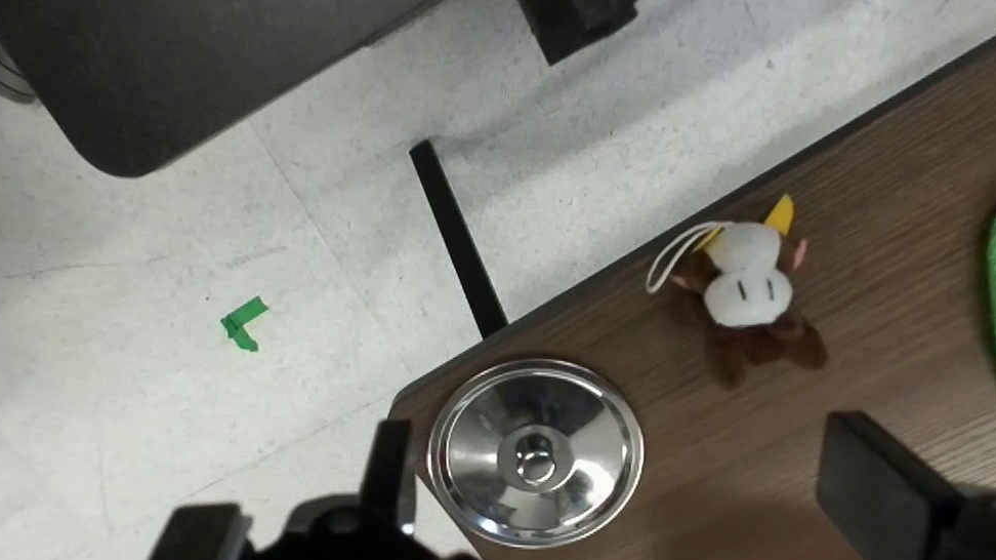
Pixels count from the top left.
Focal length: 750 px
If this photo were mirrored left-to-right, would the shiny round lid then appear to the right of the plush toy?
yes
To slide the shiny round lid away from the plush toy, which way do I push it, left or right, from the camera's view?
left
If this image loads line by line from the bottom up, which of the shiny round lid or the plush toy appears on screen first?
the shiny round lid
